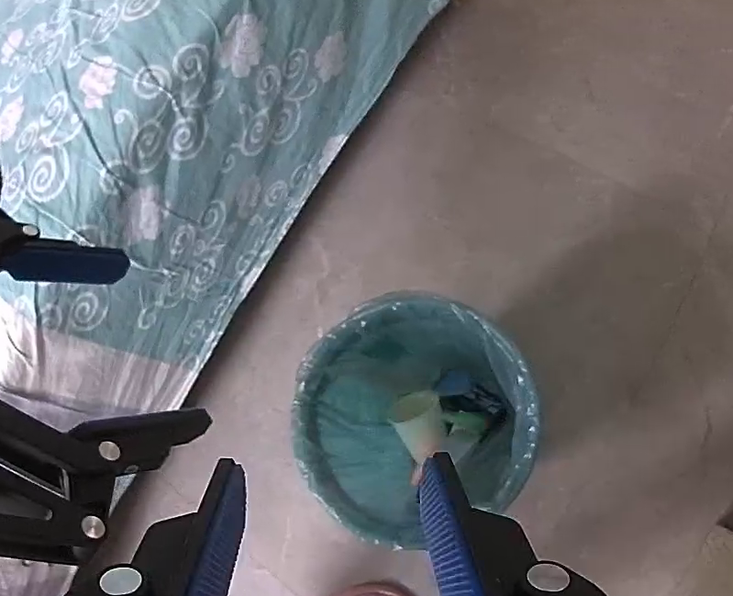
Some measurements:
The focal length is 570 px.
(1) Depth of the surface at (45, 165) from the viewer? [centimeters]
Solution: I'd estimate 50.6cm.
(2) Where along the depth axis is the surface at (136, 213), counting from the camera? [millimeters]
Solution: Maybe 561mm.
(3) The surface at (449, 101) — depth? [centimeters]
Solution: Somewhere near 89.5cm.
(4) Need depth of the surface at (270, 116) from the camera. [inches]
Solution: Maybe 26.0in.
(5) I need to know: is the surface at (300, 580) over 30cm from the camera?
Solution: yep
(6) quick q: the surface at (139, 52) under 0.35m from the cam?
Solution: nope
